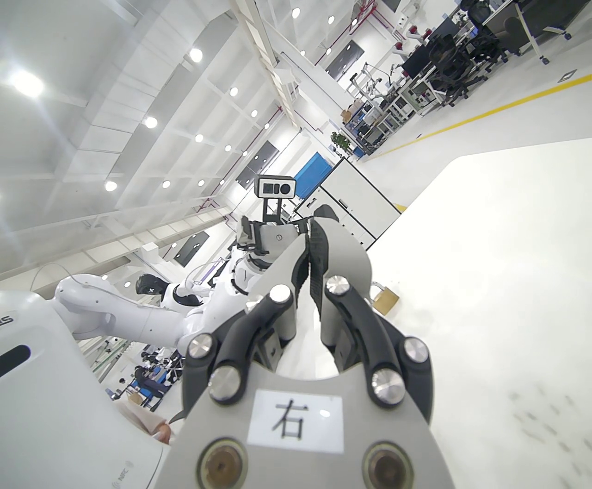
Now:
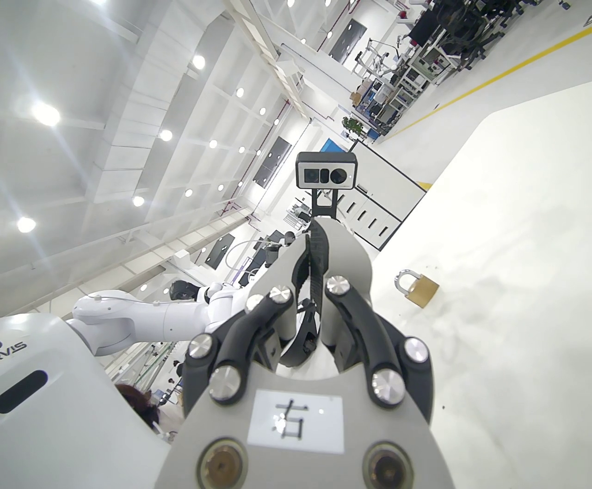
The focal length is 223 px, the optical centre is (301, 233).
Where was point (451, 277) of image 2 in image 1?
[410, 291]
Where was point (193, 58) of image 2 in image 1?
[190, 50]
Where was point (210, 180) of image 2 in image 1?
[190, 174]
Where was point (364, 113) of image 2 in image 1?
[352, 131]
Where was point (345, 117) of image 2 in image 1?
[334, 132]
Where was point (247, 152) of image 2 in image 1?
[233, 151]
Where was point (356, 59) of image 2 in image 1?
[351, 79]
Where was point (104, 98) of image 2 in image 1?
[92, 75]
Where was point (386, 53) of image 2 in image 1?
[379, 79]
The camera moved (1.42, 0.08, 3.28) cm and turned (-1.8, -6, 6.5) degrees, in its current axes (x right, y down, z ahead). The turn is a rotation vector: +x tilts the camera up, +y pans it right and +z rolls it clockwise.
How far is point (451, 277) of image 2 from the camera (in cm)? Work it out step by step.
Same point in image 1: (410, 291)
Lens distortion: small
Without the rotation = (410, 291) rotated by (1.8, 6, -6.5) degrees = (446, 272)
Disparity in x = 446 - 451 = -5 px, too small to triangulate
Depth by eye: about 32.7 cm
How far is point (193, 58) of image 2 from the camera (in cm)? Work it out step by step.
Same point in image 1: (190, 50)
Lens distortion: too large to triangulate
Depth by eye: about 347.9 cm
